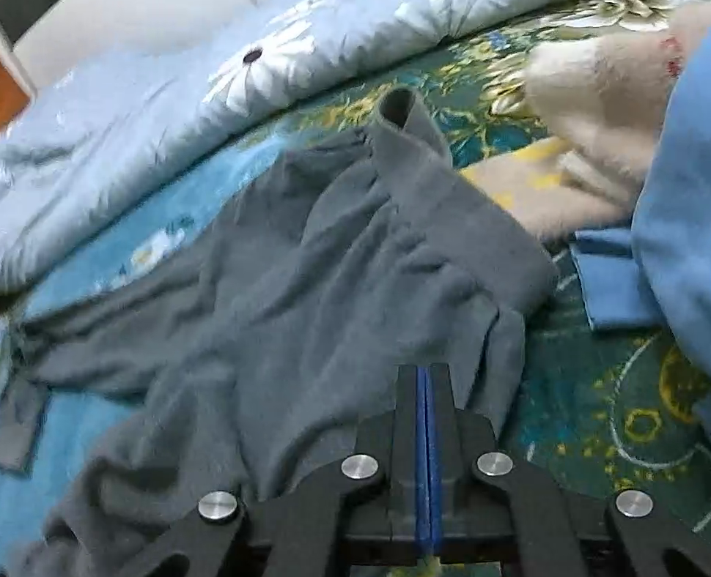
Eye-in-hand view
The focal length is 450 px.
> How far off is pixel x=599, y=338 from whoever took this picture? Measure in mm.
199
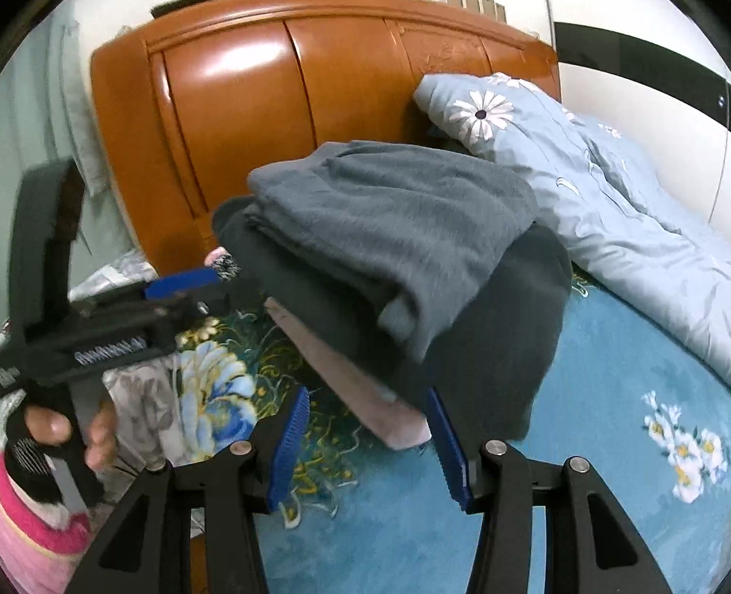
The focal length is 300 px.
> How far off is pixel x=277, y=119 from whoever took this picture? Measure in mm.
507
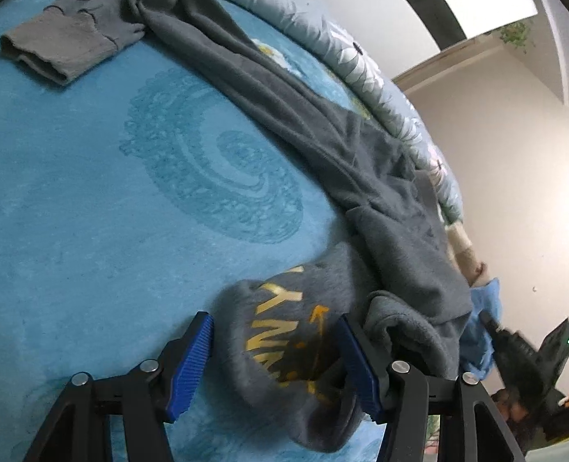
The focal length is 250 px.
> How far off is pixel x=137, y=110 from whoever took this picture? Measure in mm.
135
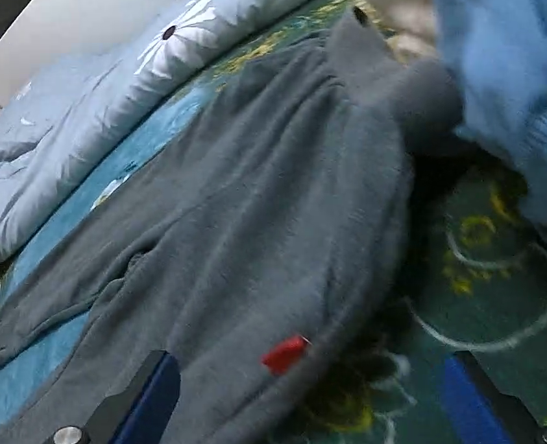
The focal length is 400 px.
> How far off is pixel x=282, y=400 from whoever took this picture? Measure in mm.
156
